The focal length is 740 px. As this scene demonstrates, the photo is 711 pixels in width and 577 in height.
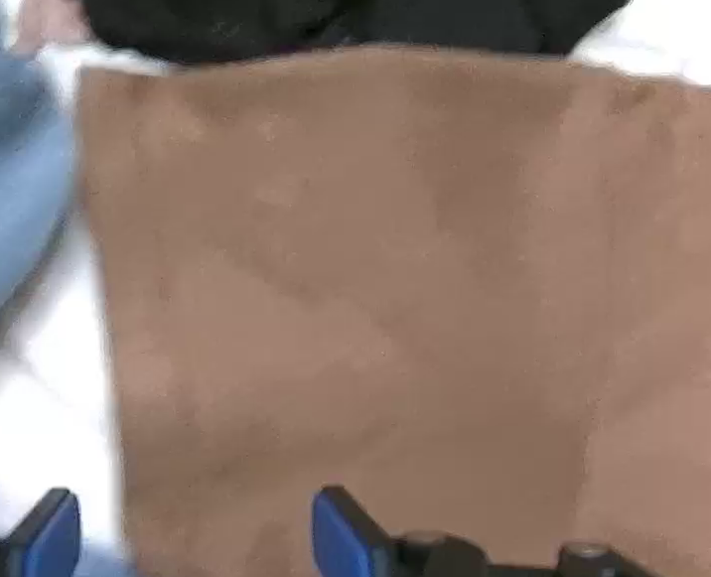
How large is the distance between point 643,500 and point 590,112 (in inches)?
5.55

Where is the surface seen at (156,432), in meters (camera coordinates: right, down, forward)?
(-0.052, 0.038, 0.189)

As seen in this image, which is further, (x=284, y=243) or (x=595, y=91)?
(x=595, y=91)

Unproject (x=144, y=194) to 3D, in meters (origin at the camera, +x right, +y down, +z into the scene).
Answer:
(-0.061, -0.028, 0.211)

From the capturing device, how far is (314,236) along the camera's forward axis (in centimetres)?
21.0

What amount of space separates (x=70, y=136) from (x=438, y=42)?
0.14 m

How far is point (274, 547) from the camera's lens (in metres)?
0.19

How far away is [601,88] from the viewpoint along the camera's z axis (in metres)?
0.28

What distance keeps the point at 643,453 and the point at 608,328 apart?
44mm

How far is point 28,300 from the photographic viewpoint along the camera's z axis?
0.669 ft

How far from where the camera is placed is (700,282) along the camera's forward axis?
0.889ft

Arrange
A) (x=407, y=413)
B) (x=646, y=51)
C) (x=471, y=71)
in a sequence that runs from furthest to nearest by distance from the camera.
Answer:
1. (x=646, y=51)
2. (x=471, y=71)
3. (x=407, y=413)

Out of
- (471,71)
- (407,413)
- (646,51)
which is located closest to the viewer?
(407,413)

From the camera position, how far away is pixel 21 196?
190 mm

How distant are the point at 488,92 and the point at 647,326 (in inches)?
3.88

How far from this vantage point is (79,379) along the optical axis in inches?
7.85

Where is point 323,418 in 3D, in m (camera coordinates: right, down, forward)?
(-0.008, 0.034, 0.195)

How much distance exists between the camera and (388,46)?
0.835 ft

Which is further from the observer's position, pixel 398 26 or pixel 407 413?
pixel 398 26

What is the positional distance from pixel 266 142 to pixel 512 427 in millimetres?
111

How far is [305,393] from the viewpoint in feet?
0.64
